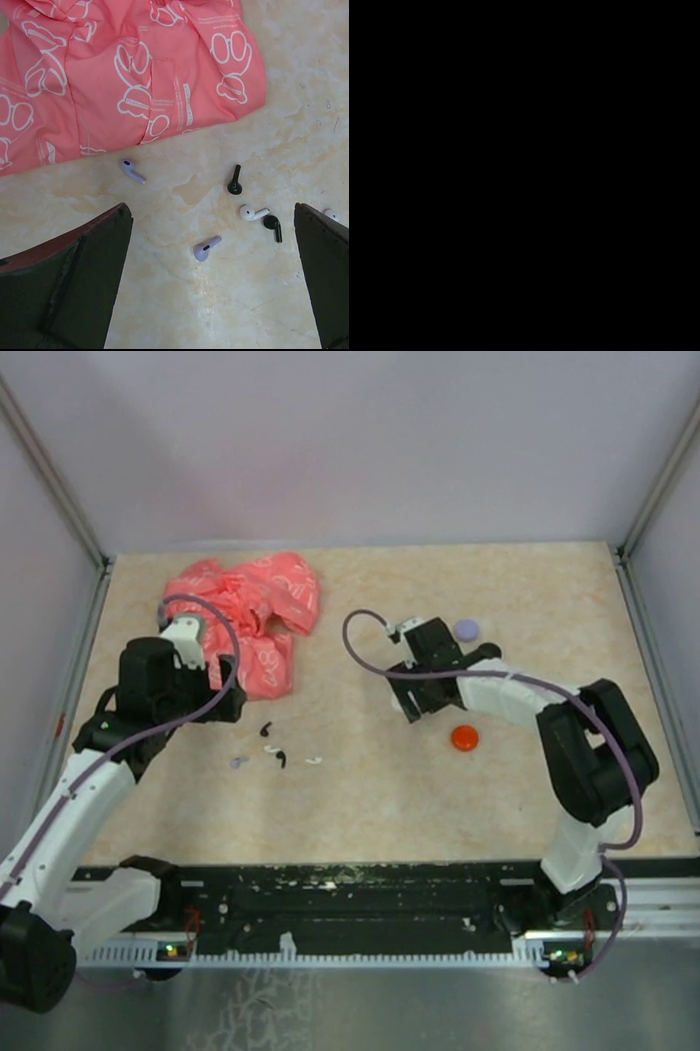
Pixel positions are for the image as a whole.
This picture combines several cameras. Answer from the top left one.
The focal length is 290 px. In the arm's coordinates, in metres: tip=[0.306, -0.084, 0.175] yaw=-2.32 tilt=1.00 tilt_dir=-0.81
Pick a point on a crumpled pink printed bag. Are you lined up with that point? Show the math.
Crumpled pink printed bag: pixel (107, 73)
Where the gripper would land if it went straight down: (201, 211)
Gap right in the image ≈ -0.077 m
Gap up in the image ≈ 0.106 m
Image right, in the arm's axes = (cos(yaw), sin(yaw)) = (cos(-2.32), sin(-2.32)) = (-0.681, -0.732)
Image up, in the arm's axes = (-sin(yaw), cos(yaw)) = (0.732, -0.681)
Move = gap right × image right + gap up × image up = -0.077 × (-0.681, -0.732) + 0.106 × (0.732, -0.681) = (0.130, -0.016) m
Goal = tip + move = (0.306, -0.084) + (0.130, -0.016) = (0.436, -0.100) m
Distance to move = √(0.130² + (-0.016)²) = 0.131 m
Lined up (within 0.02 m)? 0.131 ≥ 0.02, so no
